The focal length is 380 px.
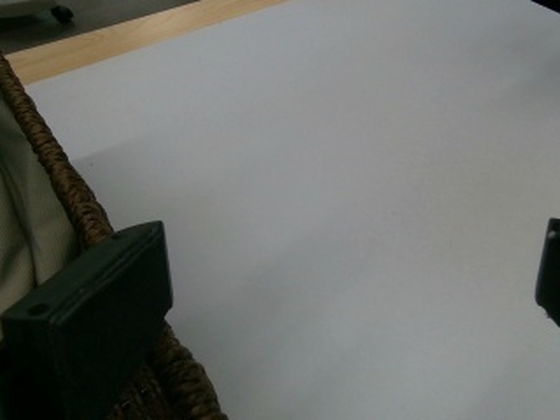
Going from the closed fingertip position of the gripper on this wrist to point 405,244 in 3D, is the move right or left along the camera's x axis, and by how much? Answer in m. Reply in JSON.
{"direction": "right", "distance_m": 0.068}

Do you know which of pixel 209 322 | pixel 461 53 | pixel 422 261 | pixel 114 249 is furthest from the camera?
pixel 461 53

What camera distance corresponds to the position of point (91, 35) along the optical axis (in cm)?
44.7

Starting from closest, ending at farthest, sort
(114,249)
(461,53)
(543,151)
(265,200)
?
(114,249), (265,200), (543,151), (461,53)

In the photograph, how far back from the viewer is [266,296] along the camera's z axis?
23.8 centimetres

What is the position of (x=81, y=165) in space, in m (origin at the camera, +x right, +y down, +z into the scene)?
(-0.151, -0.034, 0.303)

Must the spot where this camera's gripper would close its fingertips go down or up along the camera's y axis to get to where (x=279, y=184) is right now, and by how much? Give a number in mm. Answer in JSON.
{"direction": "up", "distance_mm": 27}

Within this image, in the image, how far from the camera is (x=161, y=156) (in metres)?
0.310

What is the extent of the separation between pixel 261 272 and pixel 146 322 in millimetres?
169

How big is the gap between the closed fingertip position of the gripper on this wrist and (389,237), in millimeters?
163

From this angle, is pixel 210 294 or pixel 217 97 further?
pixel 217 97

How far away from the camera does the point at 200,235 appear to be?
26.6 centimetres

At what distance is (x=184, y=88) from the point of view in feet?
1.186

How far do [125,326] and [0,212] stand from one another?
158 millimetres

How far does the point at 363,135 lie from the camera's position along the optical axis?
12.87 inches

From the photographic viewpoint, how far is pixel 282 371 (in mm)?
211

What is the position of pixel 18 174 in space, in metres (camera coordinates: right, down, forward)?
(-0.126, -0.017, 0.194)

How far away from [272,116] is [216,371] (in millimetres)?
217

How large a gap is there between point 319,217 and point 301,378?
0.364 ft

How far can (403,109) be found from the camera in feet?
1.148

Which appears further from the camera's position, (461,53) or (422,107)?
(461,53)

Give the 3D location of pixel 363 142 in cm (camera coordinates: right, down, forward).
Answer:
(7.2, -5.8, 32.2)

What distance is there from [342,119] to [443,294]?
0.177 metres

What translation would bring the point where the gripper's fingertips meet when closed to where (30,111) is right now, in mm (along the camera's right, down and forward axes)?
(-116, -46, 44)

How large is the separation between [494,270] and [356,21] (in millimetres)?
337

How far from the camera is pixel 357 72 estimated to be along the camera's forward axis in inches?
15.11

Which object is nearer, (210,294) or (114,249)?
(114,249)
